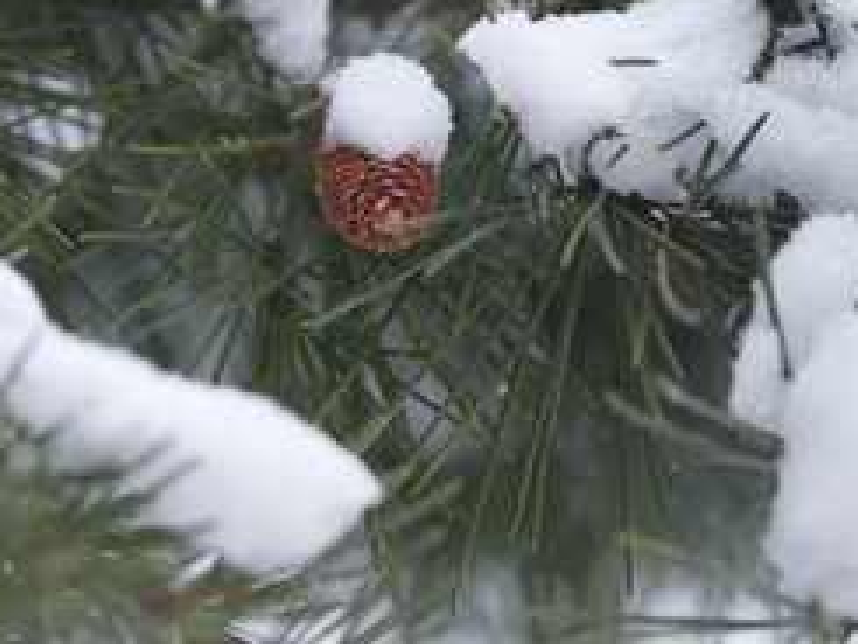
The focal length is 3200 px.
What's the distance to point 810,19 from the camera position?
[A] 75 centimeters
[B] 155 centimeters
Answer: A
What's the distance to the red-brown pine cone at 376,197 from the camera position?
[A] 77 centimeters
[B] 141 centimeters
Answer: A
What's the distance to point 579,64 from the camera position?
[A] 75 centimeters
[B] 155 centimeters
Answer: A
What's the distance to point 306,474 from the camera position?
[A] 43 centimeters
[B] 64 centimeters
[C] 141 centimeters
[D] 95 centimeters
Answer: B
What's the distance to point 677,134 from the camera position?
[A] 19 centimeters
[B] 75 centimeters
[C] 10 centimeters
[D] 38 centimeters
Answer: B
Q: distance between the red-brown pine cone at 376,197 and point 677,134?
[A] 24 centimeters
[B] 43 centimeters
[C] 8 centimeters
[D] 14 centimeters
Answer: C
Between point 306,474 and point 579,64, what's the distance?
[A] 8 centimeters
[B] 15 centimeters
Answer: B
